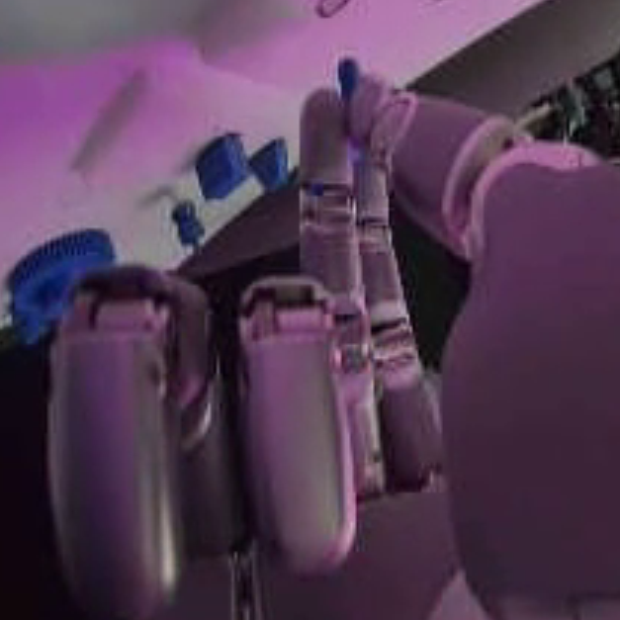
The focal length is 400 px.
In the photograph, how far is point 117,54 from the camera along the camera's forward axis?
0.350 ft

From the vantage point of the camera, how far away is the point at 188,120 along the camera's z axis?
0.157m

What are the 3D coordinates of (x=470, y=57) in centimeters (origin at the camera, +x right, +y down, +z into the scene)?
(10.5, -14.3, 24.1)

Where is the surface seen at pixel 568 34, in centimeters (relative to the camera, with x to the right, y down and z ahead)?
(22.0, -20.2, 26.8)

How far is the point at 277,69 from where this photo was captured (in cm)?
15.2

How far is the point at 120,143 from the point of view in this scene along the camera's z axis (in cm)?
15.0

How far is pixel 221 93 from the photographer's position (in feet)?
0.494

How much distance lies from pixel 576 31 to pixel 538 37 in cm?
7.0

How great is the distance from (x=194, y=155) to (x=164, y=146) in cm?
2.0

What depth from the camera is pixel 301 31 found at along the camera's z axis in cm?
13.4

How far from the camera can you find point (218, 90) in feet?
0.485

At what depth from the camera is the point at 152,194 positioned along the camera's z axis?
0.670ft

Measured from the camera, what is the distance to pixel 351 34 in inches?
5.82

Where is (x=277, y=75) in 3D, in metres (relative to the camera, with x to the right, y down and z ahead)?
(-0.017, -0.076, 0.157)

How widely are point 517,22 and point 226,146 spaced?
197 millimetres

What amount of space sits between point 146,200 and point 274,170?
70mm
